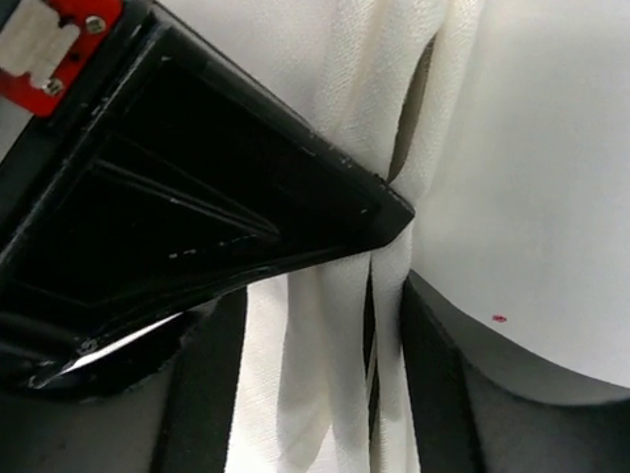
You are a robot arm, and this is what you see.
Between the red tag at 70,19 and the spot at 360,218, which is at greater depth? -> the spot at 360,218
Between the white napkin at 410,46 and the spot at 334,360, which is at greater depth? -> the spot at 334,360
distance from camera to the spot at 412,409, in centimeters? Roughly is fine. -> 13 centimeters
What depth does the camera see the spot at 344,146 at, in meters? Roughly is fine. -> 0.13 meters
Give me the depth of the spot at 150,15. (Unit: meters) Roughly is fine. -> 0.07 meters
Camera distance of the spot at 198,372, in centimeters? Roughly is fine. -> 10 centimeters
